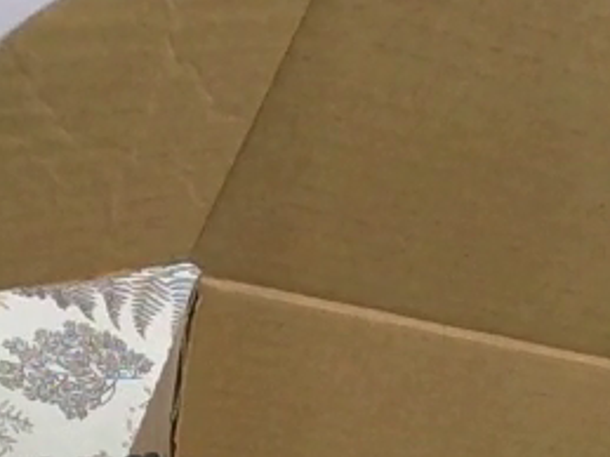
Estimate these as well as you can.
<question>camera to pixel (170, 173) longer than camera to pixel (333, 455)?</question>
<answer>no</answer>
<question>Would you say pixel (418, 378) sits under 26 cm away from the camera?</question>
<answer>yes</answer>
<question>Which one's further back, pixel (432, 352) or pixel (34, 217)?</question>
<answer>pixel (432, 352)</answer>
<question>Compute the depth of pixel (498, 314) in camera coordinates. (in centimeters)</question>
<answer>roughly 15.6 cm</answer>
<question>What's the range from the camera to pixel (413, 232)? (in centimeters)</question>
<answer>roughly 14.4 cm</answer>
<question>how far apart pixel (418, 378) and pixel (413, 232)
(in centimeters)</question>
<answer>roughly 3.1 cm</answer>
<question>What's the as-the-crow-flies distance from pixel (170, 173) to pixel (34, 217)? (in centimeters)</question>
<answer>roughly 1.8 cm</answer>
